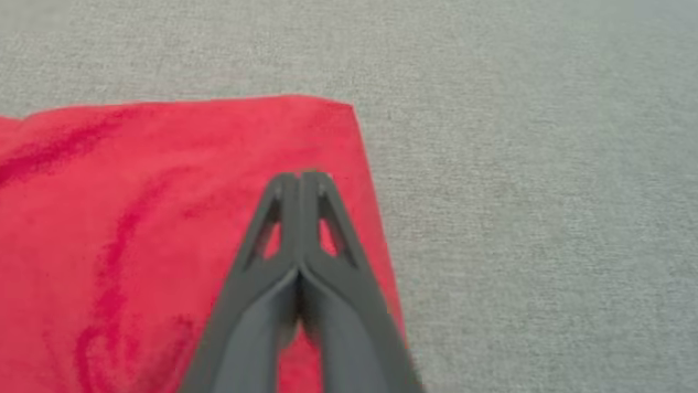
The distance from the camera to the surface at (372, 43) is 0.318 m.
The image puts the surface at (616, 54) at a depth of 0.355 m.
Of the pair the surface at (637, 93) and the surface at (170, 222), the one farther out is the surface at (637, 93).
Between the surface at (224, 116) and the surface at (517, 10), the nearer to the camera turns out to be the surface at (224, 116).
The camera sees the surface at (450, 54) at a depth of 0.325 m.
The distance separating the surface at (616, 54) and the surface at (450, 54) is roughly 0.112 m.
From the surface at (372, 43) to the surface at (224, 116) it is 0.129 m.
